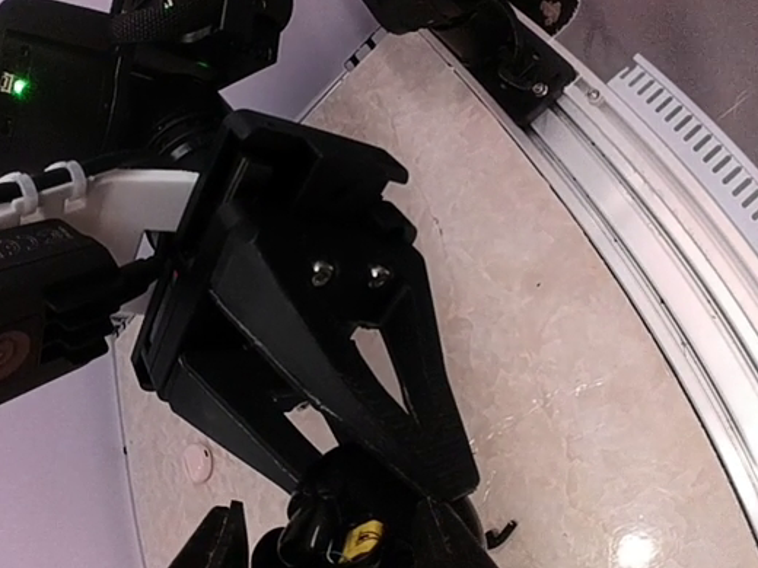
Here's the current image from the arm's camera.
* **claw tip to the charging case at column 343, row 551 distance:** 0.3 inches.
